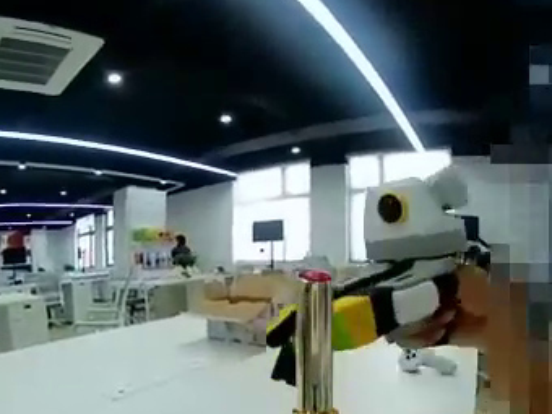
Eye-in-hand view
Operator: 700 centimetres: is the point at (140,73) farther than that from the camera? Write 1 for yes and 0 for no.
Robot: 0
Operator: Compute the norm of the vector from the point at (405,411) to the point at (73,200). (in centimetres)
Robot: about 741.2 centimetres
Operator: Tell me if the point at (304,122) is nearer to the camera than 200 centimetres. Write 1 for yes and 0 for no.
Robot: 0
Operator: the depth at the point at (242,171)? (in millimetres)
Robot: about 6307 millimetres
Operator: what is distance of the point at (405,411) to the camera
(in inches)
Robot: about 17.7 inches
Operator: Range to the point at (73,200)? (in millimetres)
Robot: about 6342 millimetres
